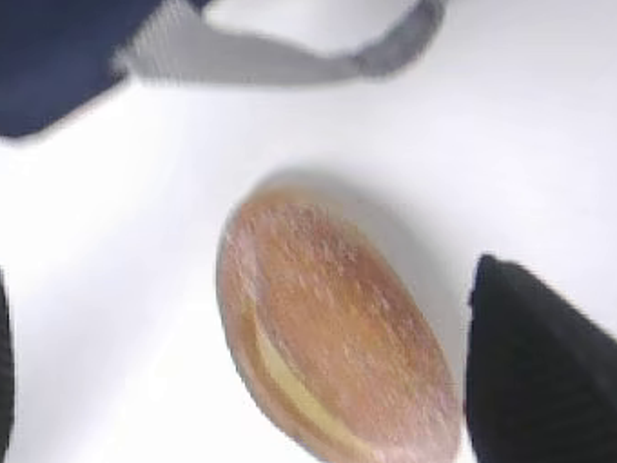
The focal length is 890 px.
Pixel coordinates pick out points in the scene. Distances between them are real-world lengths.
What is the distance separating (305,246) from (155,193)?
80 mm

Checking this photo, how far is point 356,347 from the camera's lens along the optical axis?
29.4 centimetres

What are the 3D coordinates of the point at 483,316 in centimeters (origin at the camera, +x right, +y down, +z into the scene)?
(2.2, 1.0, 11.5)

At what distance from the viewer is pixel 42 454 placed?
372 millimetres

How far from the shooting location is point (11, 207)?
1.187 feet

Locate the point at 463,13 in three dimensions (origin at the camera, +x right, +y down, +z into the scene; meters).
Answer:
(0.059, -0.082, 0.335)

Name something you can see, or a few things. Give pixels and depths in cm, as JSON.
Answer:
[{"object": "bread", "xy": [336, 334], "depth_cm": 29.6}]

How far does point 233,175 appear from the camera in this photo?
35.1cm

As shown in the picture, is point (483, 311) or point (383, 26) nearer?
point (483, 311)

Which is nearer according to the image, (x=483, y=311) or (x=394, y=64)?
(x=483, y=311)

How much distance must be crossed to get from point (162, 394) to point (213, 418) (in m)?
0.022

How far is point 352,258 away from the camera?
0.308 m

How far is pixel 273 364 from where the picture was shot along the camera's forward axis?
0.308 metres

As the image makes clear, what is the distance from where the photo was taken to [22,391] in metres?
0.370

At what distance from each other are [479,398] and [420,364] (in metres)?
0.179

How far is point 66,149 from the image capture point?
35.7cm

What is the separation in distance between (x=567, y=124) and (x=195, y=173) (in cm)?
14.3
